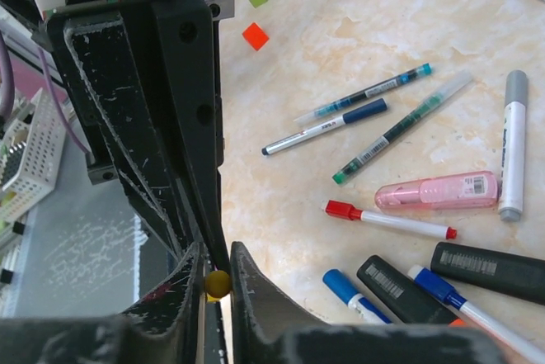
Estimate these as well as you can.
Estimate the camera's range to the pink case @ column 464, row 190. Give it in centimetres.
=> About 26 centimetres from the camera.
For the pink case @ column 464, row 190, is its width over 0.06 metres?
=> no
